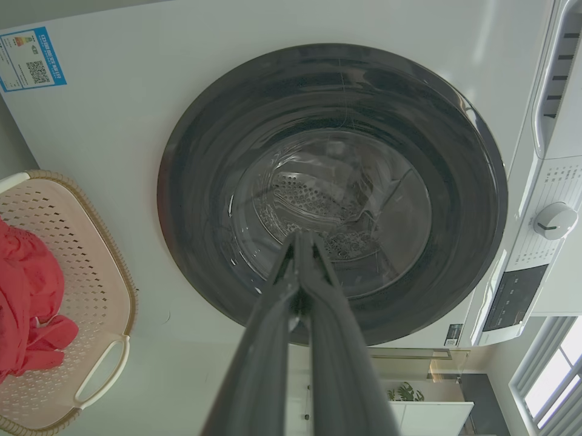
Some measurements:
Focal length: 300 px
**From this camera angle, which side of the white side handle should you search to find the white round dial: left or right?**
right

**Suppose the lens faces north horizontally: is the white side handle more to the east or west of the image centre?**
west

**After turning the picture upside down, would the white side handle end up nearer the bottom edge than the white round dial?**
no

